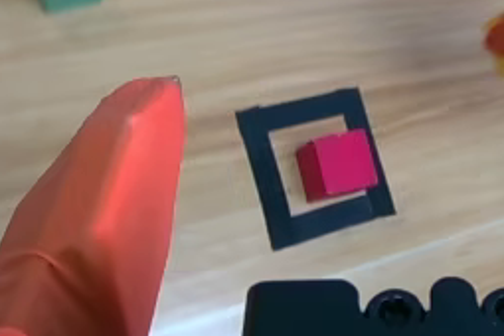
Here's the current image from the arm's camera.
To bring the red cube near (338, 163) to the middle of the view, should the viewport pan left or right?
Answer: right
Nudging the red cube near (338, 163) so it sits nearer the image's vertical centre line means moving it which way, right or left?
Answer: left
